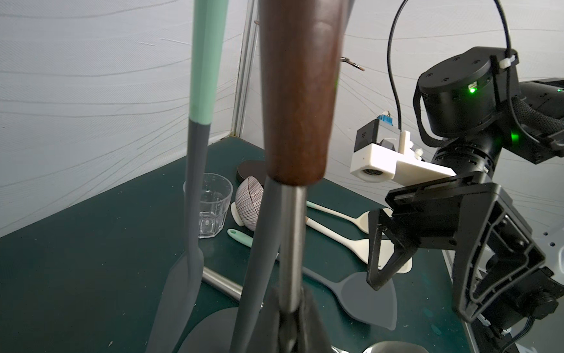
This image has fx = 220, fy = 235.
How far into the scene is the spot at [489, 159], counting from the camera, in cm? approximately 21 cm
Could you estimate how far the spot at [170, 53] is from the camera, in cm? approximately 46 cm
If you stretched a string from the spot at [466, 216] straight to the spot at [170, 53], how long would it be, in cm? approximately 55 cm
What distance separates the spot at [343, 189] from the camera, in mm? approximately 675 mm
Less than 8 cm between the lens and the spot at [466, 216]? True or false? false
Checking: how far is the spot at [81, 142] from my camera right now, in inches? approximately 15 in
